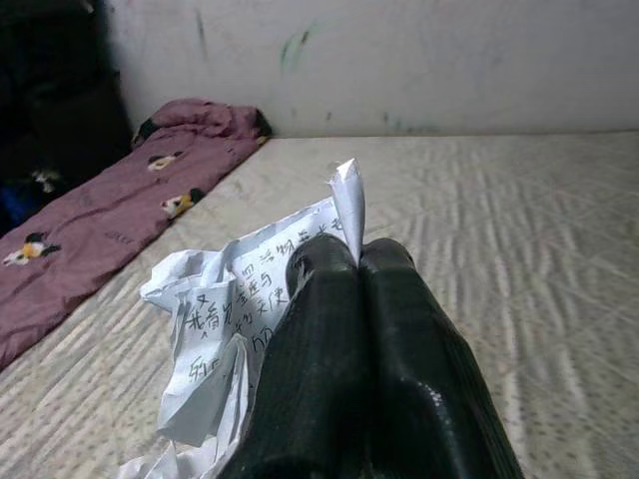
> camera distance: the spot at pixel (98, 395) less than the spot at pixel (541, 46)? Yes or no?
Yes.
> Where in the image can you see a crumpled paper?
(215, 329)
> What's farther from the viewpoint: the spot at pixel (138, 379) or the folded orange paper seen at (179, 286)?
Not in this picture.
